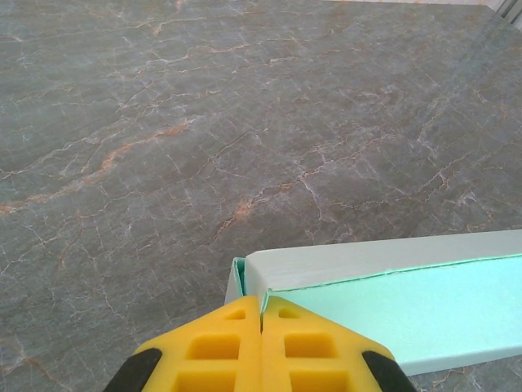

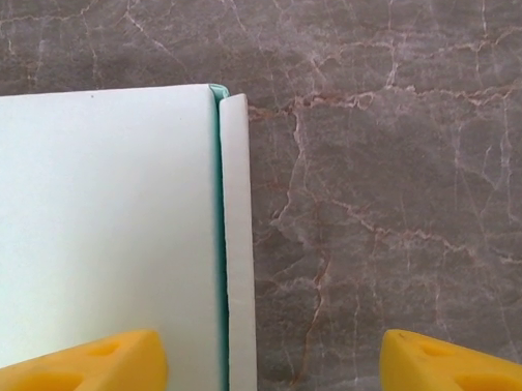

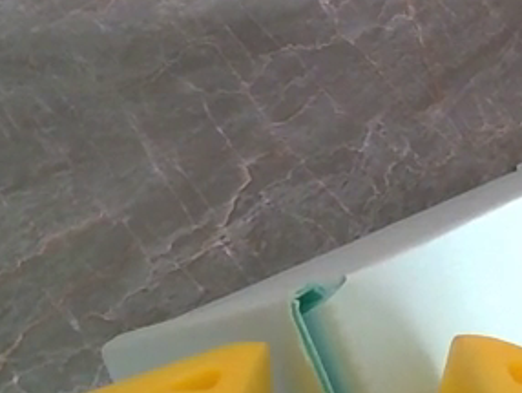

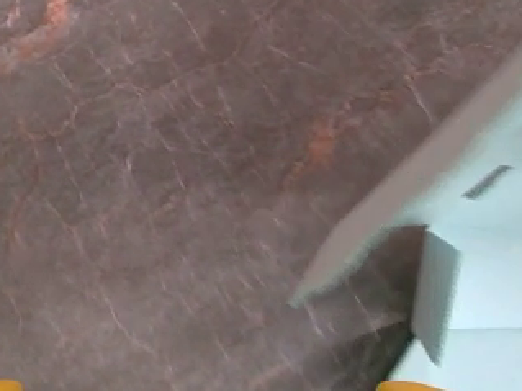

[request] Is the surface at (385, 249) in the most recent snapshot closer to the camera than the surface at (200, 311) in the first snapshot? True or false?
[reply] False.
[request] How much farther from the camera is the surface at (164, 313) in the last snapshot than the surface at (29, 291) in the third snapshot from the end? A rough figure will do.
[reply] 11 centimetres.
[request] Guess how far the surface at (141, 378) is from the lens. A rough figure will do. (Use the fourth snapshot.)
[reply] 20 centimetres.
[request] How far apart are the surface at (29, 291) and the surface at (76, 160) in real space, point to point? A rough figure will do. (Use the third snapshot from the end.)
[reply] 3 centimetres.
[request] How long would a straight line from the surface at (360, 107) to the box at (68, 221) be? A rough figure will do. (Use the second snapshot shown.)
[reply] 10 centimetres.
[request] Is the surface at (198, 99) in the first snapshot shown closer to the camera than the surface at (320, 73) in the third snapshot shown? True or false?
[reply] False.
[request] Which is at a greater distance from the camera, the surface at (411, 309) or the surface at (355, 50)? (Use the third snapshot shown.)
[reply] The surface at (355, 50).
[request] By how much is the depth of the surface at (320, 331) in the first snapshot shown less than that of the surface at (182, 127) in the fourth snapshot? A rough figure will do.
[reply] 16 centimetres.
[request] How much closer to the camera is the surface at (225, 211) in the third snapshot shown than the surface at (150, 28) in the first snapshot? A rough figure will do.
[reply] 17 centimetres.
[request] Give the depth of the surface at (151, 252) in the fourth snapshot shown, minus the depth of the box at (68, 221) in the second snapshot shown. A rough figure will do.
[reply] 11 centimetres.
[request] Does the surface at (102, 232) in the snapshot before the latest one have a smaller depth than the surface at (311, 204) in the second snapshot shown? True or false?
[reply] False.
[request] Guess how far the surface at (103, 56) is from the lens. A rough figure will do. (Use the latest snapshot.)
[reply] 22 centimetres.
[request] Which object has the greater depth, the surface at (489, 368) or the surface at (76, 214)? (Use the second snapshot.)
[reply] The surface at (76, 214).
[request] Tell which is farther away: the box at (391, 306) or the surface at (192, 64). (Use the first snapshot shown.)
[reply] The surface at (192, 64).
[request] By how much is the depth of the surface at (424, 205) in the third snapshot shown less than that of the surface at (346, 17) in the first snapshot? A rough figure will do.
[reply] 24 centimetres.
